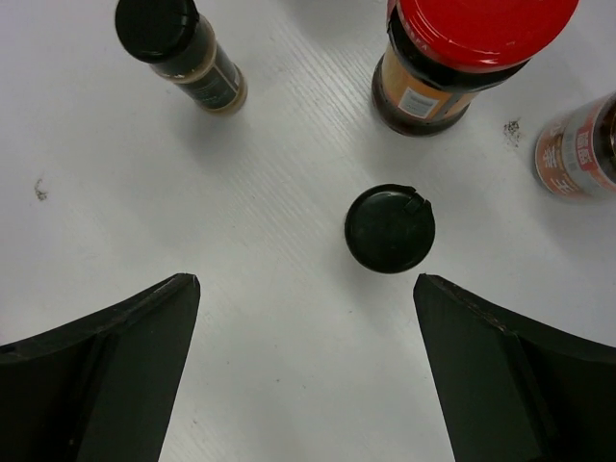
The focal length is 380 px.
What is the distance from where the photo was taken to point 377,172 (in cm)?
27.0

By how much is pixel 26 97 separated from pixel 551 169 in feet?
1.249

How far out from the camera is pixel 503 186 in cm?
26.3

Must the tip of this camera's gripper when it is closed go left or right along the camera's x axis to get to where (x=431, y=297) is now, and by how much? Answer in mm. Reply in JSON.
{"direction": "right", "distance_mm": 44}

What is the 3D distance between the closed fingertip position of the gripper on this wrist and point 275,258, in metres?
0.129

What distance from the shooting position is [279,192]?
0.275 meters

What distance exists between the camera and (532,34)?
0.134m

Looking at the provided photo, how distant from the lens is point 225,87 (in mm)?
241

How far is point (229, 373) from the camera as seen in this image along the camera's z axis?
0.281 metres

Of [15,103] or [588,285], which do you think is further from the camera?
[15,103]

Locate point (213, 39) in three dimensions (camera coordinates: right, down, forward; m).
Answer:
(-0.048, -0.100, 0.198)

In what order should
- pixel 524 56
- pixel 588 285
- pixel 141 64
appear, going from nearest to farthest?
pixel 524 56, pixel 588 285, pixel 141 64

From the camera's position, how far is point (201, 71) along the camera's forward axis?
20.0 cm

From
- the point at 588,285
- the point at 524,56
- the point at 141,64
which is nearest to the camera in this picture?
the point at 524,56

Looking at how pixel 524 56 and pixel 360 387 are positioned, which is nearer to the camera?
pixel 524 56

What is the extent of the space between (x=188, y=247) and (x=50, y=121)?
14.5 centimetres

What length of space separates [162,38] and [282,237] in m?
0.148

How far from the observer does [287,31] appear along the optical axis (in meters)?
0.272

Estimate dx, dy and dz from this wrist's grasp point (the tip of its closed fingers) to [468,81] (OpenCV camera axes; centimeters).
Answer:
(6.7, -8.1, 0.5)

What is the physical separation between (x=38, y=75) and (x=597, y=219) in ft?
1.386

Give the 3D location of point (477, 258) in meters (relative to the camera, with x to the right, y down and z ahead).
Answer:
(0.122, 0.020, 0.266)

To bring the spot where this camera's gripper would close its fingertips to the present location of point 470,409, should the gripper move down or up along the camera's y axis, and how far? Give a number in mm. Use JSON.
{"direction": "down", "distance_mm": 27}

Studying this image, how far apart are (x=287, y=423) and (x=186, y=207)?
177mm

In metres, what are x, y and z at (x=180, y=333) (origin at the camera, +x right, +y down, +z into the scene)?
(-0.043, 0.036, 0.131)

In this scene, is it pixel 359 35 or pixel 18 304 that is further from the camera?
pixel 18 304

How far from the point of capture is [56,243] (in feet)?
0.952

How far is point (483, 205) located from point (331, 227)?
0.108m
